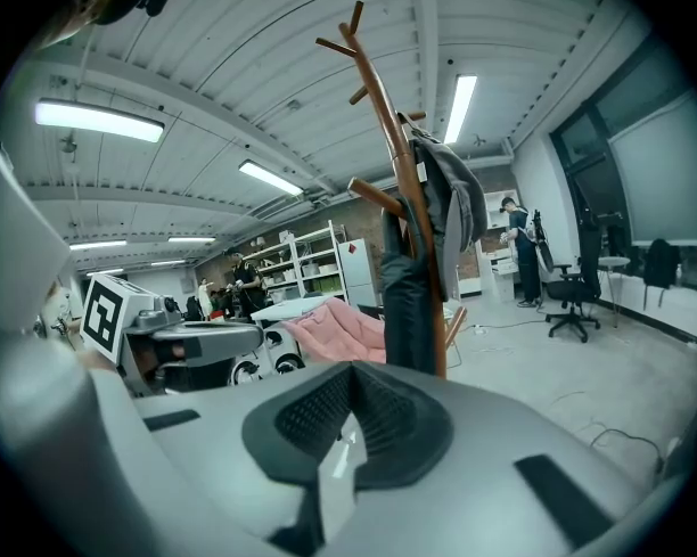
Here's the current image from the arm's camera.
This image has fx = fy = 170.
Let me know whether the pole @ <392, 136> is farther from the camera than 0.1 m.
yes
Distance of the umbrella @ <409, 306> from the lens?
roughly 0.20 m
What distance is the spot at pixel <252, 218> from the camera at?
roughly 3.53 m
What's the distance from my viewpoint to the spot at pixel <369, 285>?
roughly 2.97 m
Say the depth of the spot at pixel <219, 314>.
roughly 2.17 m
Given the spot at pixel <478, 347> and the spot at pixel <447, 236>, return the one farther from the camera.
the spot at pixel <478, 347>
